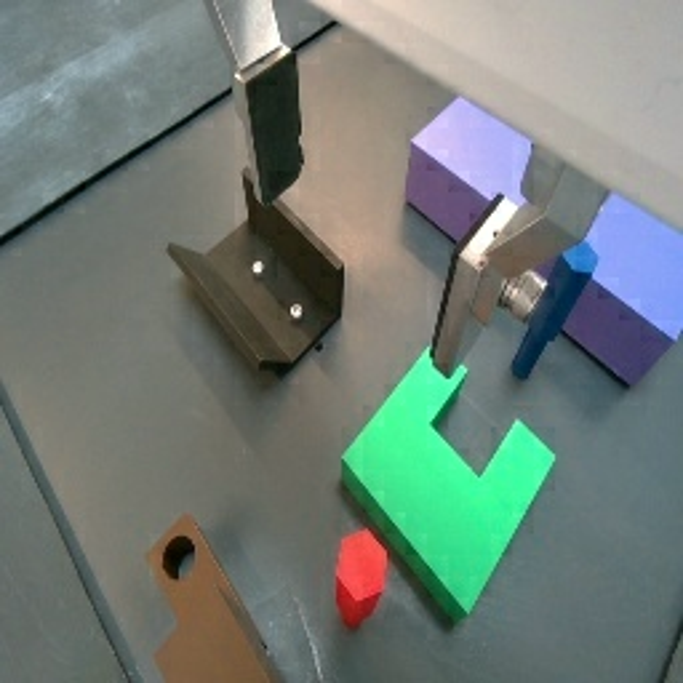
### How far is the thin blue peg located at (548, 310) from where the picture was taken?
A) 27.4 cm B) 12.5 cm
A

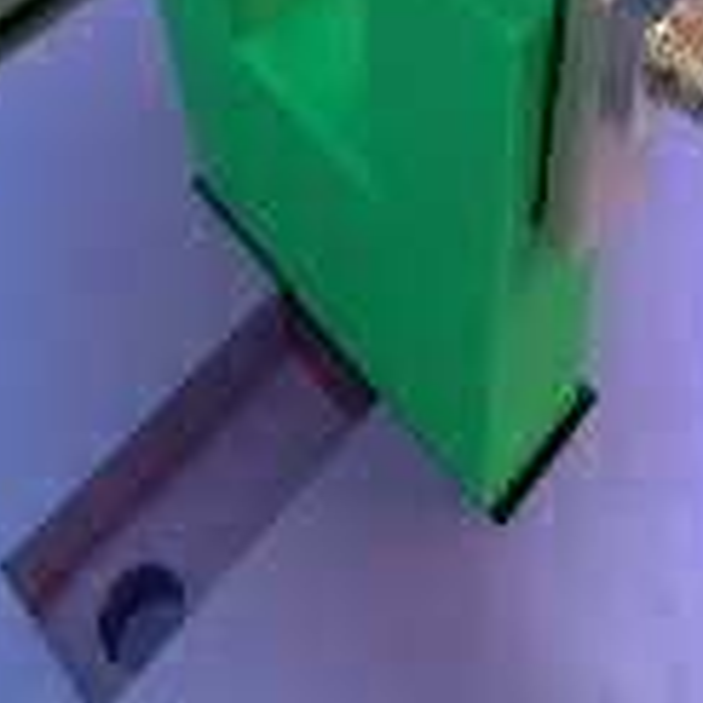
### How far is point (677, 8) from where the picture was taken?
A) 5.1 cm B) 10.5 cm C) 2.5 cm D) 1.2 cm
B

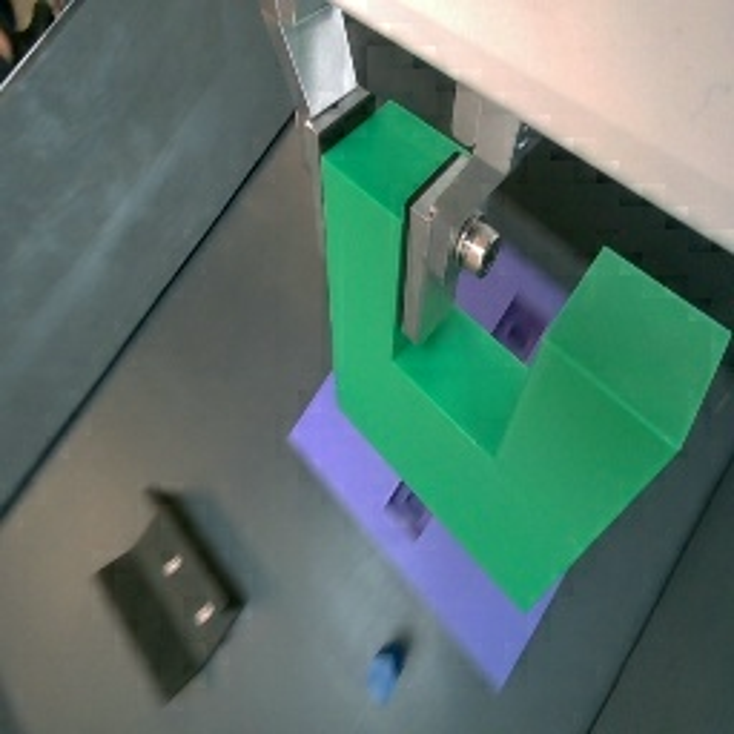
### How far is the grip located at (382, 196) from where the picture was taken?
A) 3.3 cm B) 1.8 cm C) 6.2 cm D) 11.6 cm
D

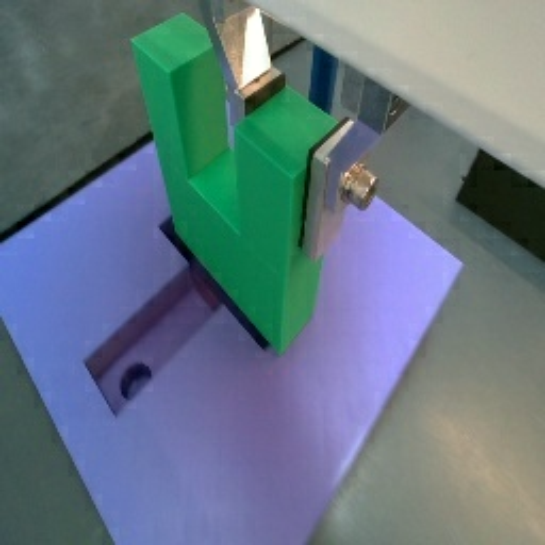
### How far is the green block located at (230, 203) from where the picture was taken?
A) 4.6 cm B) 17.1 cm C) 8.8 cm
B

